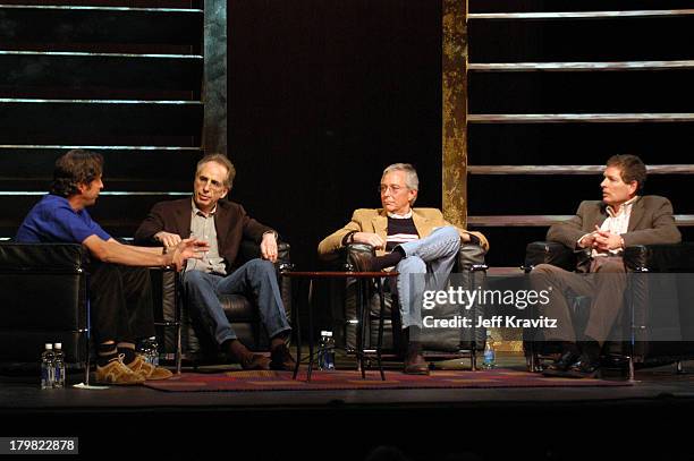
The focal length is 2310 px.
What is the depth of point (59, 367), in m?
9.93
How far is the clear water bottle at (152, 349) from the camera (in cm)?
1160.0
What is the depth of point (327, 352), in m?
11.98
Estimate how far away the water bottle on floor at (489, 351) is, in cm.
1221.6
